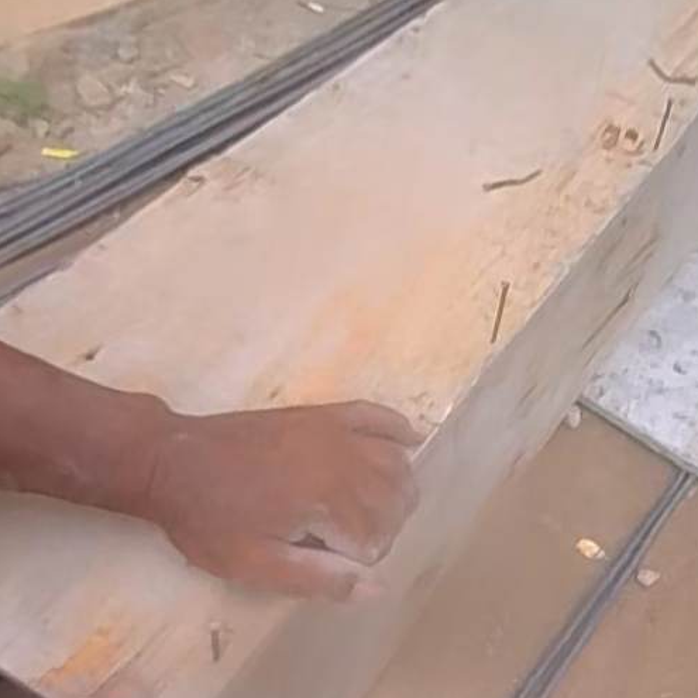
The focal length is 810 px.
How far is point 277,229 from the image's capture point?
1.831 feet

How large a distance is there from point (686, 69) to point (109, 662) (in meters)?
0.643

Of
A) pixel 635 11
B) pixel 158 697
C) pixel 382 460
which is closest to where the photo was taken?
pixel 158 697

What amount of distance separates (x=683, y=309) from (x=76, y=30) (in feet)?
2.937

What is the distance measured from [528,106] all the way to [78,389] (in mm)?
428

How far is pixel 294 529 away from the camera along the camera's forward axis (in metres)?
0.366

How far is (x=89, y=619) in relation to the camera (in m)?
0.374

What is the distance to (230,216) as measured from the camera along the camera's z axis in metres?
0.562

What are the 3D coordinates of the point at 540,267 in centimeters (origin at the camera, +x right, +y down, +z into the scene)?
(12.7, -5.2, 53.9)

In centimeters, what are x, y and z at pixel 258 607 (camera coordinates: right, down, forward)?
(-4.2, 12.1, 37.8)

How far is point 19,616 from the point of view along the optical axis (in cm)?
37.4

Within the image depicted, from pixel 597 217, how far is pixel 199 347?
11.16 inches

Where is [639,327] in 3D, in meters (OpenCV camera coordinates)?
(0.321, -0.024, 0.879)

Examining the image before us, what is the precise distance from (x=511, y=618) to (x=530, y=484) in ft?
0.474

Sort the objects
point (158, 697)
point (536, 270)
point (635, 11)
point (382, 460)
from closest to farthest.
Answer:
point (158, 697)
point (382, 460)
point (536, 270)
point (635, 11)

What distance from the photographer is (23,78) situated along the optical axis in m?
1.217

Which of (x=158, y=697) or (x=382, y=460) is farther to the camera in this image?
(x=382, y=460)

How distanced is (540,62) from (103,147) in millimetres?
676

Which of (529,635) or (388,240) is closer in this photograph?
(388,240)

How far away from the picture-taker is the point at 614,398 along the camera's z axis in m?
0.803

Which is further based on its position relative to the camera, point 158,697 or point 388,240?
point 388,240

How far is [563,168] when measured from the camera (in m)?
0.609

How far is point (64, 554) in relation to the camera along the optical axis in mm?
395
